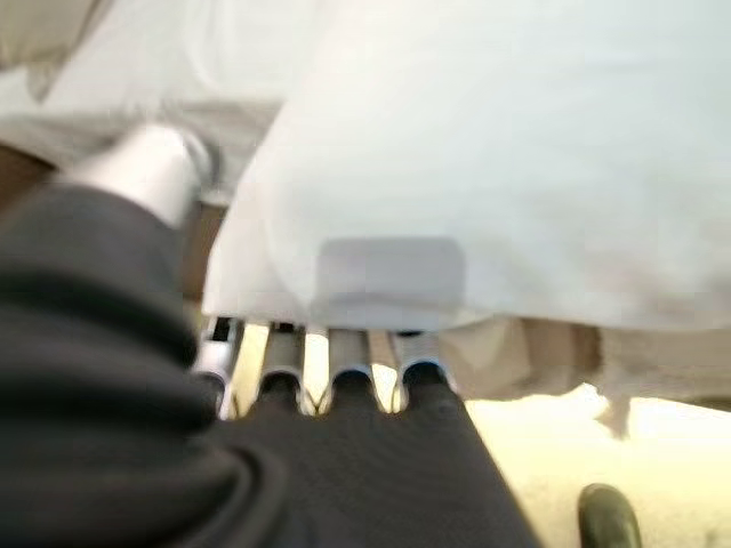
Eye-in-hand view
Input: Work out how far point <635, 524> is from the camera's viewpoint.
Output: 40.6 centimetres
Input: Point <658, 458> is less than 27 centimetres from camera, true? Answer yes or no.
Output: no
Input: What's the straight distance from point <612, 508> over to point <643, 520>?
Output: 3.5 centimetres
Input: What distance separates point <584, 514> from the camera?
Output: 42.3 centimetres
Input: Quick one: depth of point <643, 520>?
Output: 40.9 centimetres
Input: point <615, 513> further than 70 centimetres from cam
Answer yes or no.
Output: no
Input: Distance from point <584, 514> to point <615, 513>?
Output: 3.1 centimetres
